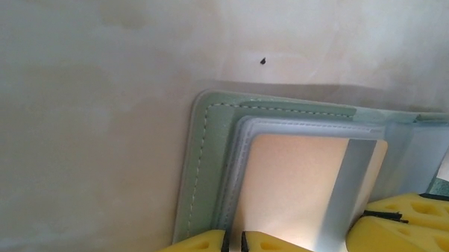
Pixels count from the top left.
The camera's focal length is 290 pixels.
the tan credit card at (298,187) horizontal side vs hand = right
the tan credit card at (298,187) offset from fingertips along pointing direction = 14 millimeters
